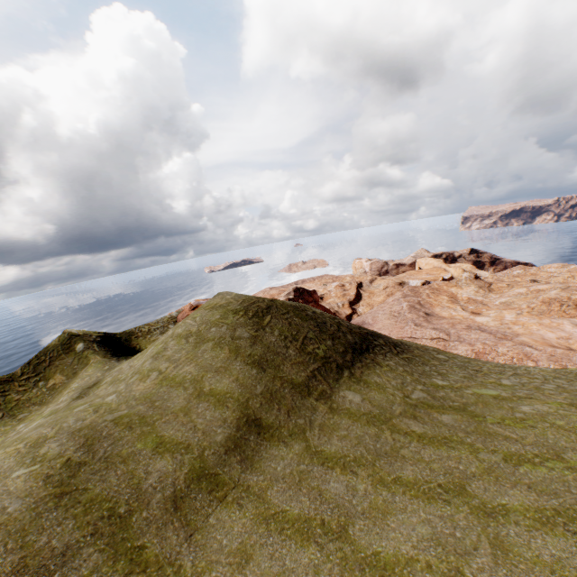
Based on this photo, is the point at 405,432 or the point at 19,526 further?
the point at 405,432

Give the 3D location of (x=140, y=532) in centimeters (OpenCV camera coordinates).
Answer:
(-455, 748, 884)

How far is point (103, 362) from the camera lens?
28.1m

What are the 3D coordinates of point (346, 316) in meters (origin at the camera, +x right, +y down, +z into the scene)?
(10.44, 5.10, 51.81)

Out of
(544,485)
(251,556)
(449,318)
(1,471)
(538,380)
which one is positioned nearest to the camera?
(251,556)

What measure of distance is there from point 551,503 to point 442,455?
10.8 ft

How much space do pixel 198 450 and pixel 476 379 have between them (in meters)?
18.0

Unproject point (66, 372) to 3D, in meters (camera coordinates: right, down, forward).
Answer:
(-21.70, 8.23, 28.17)

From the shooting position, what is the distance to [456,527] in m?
8.22

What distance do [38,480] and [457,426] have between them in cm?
1677

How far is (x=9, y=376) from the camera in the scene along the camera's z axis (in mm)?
27500

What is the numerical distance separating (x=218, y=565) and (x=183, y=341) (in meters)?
13.0

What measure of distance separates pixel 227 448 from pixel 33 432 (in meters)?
9.45

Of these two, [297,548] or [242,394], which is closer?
[297,548]

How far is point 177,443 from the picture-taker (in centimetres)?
1211

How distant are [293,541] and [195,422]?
6.54 m

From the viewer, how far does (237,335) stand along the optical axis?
18172 millimetres

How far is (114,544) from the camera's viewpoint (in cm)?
848

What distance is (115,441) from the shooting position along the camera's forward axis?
12.0 metres

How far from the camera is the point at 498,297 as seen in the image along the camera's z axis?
45031 millimetres

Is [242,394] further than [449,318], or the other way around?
[449,318]

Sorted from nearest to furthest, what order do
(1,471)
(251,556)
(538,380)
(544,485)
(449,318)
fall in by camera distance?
(251,556) → (544,485) → (1,471) → (538,380) → (449,318)

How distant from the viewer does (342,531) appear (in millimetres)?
8664
